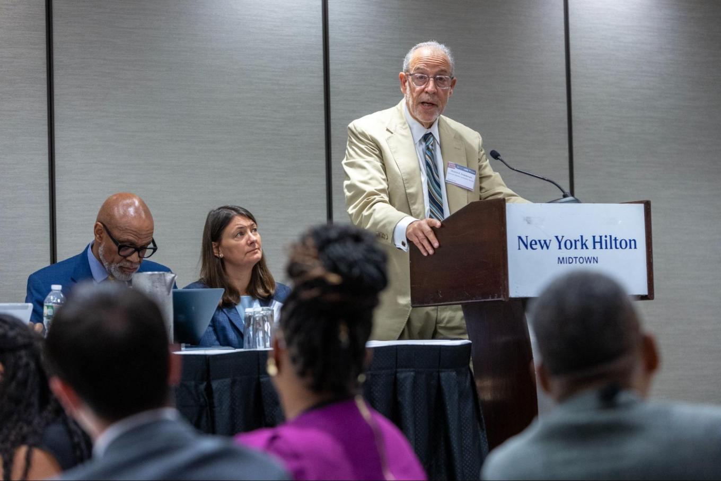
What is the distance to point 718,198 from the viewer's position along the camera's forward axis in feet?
34.3

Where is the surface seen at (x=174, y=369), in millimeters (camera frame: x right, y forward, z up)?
(-249, 2322, -172)

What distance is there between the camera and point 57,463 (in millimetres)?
3223

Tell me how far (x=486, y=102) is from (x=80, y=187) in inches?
97.1

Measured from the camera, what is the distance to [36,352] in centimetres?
347

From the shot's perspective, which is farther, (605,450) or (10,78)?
(10,78)

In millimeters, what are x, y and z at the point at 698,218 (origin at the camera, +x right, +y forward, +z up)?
(2023, 10375, 130)

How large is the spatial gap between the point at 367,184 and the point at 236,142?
2437 mm

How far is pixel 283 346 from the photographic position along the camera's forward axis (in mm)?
2689

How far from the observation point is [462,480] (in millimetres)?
5293

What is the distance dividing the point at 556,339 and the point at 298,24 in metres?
7.14

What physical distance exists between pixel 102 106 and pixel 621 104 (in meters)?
3.21

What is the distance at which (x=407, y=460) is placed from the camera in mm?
2574

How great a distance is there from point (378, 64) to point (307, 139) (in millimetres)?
596

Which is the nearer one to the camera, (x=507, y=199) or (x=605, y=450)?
(x=605, y=450)

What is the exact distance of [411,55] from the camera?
7.12 metres

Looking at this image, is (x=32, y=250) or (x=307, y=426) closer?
(x=307, y=426)

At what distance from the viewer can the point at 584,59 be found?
10.1m

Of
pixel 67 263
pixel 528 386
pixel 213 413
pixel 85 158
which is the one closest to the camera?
pixel 213 413

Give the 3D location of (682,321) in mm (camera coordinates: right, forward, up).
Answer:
(1905, 10266, -477)

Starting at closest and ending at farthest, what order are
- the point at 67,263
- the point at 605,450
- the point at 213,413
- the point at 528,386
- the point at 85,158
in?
the point at 605,450
the point at 213,413
the point at 528,386
the point at 67,263
the point at 85,158

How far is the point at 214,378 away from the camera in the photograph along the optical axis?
499cm

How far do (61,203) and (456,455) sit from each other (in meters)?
3.70
